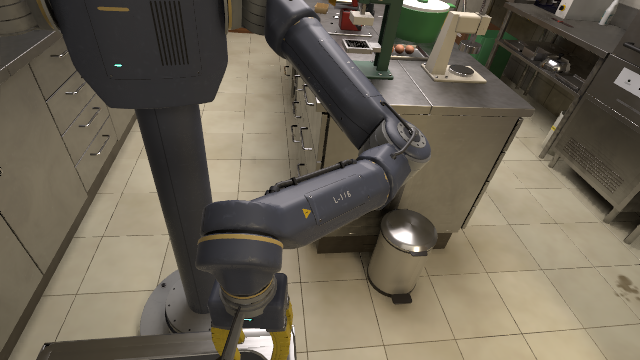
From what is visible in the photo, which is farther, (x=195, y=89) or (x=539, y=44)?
(x=539, y=44)

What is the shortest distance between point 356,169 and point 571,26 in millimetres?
3024

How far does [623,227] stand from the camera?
2.226 m

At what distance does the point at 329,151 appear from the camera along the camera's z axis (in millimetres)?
1397

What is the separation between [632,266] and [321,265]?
178.6 cm

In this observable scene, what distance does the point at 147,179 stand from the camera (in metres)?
2.136

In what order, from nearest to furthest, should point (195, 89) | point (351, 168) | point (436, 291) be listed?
point (351, 168)
point (195, 89)
point (436, 291)

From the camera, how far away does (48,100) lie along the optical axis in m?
1.464

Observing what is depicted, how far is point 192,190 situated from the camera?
0.973 m

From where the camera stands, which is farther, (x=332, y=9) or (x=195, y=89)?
(x=332, y=9)

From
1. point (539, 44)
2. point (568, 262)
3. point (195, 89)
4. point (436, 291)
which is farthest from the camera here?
point (539, 44)

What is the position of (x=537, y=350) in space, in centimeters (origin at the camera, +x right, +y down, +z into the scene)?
(96.4, 75.6, 153.7)

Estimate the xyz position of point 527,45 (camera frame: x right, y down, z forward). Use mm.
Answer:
(1889, -1225, 3156)

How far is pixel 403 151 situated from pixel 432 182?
1.117 m

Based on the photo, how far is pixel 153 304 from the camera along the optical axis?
58.22 inches

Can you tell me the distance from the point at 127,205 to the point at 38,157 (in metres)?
0.610

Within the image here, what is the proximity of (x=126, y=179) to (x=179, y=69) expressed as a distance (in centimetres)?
167.3

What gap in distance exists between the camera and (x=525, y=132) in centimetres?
307.7

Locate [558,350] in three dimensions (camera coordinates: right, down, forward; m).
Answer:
(1.064, 0.761, 1.546)

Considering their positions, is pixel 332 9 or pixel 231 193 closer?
pixel 231 193

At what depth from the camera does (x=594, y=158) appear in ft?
7.464

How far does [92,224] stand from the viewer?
1.830 m

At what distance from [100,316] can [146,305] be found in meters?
0.195
